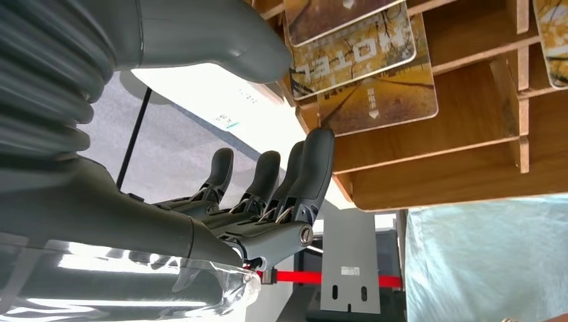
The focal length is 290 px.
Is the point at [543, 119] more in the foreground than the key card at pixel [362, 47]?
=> no
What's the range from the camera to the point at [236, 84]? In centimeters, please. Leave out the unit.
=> 25.2
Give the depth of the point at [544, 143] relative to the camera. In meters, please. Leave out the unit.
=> 0.156
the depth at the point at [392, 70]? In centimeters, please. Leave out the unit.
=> 13.5
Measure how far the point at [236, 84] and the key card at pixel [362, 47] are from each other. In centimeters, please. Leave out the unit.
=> 15.1
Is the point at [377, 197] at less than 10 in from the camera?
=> yes
